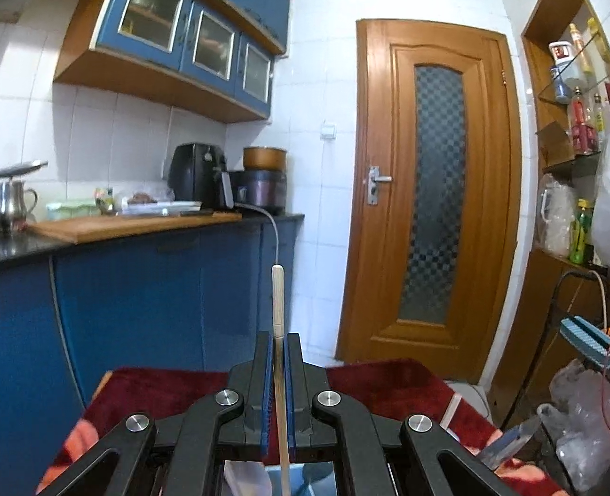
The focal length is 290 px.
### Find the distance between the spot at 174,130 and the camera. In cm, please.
Close to 123.4 centimetres.

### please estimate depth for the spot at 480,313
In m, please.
Estimated at 1.244 metres.

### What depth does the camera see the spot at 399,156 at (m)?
Estimated at 1.254 metres.

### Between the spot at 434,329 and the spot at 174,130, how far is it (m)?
roughly 1.619 metres

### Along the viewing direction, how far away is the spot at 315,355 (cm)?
Depth: 160.3 centimetres.

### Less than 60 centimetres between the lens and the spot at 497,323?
No

